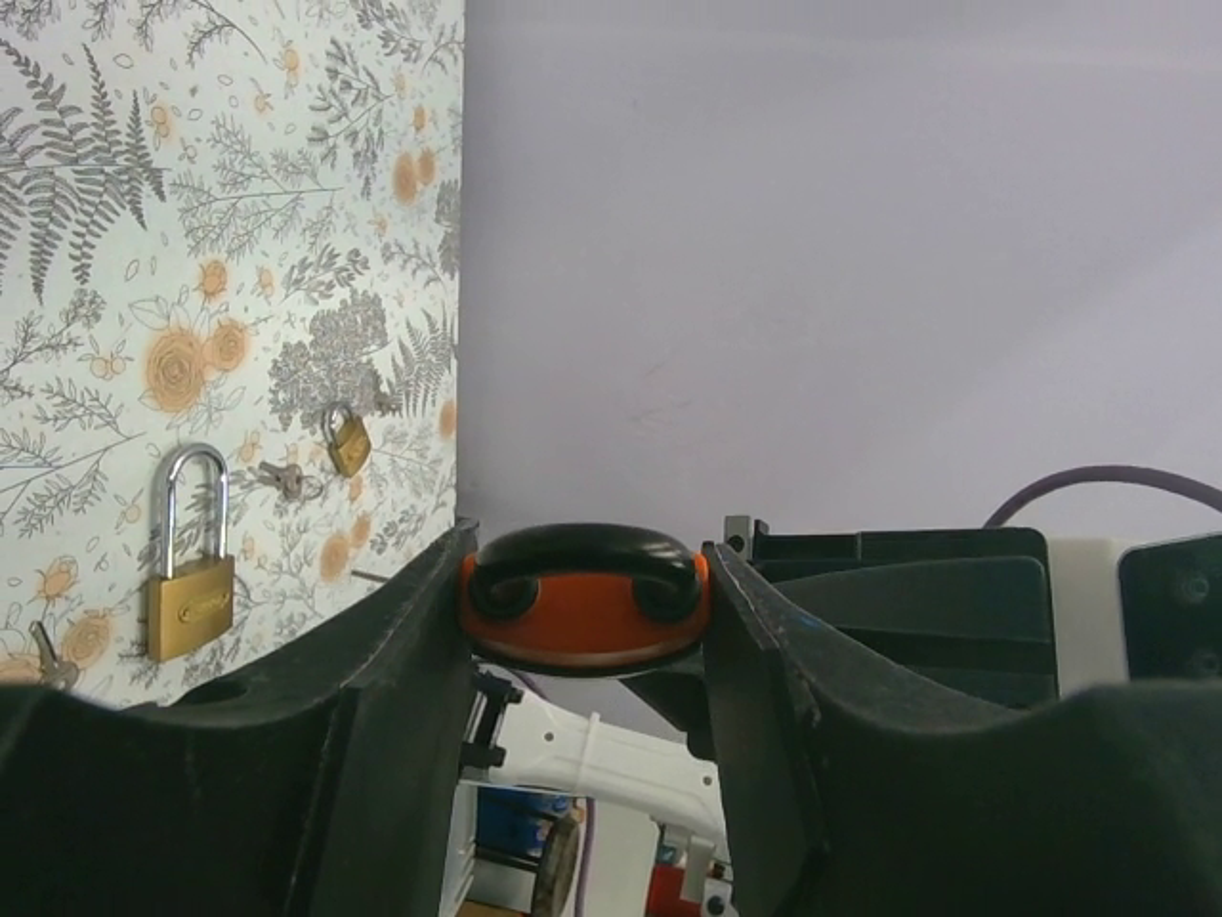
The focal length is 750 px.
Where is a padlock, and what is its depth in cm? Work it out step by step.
Location: (188, 593)
Edge pixels: (190, 444), (190, 650)
Size in the image = 650 - 444 = 206 px
Actual size ~ 11.5 cm
Distance from the camera = focal length * actual size / size in the image = 750 * 11.5 / 206 = 41.9 cm
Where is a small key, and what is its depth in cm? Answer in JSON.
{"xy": [48, 663], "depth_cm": 34.0}
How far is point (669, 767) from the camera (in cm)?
54.6
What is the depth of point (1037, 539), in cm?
19.9
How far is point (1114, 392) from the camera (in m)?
0.654
